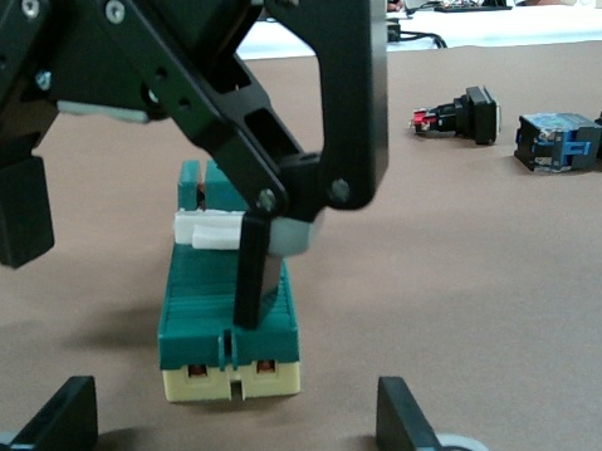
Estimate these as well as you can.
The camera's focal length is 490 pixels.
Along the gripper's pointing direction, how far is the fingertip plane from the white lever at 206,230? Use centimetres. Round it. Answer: 1 cm
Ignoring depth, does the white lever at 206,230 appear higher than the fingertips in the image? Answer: yes
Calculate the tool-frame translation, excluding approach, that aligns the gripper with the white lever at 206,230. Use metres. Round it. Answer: left: 0.01 m / up: 0.06 m
